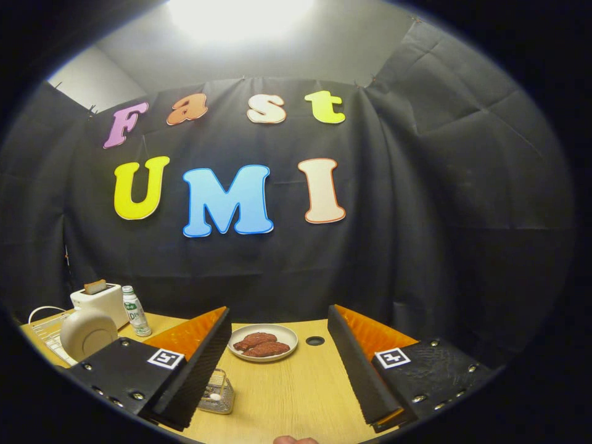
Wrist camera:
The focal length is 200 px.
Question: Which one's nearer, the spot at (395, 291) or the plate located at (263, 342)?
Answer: plate located at (263, 342)

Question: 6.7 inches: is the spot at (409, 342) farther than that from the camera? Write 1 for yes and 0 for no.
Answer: 0

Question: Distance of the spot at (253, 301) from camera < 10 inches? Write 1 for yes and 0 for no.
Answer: 0

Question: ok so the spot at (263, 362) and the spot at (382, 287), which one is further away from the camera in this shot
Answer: spot at (382, 287)

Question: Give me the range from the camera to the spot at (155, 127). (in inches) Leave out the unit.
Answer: 27.3

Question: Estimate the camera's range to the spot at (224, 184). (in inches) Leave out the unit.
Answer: 28.8

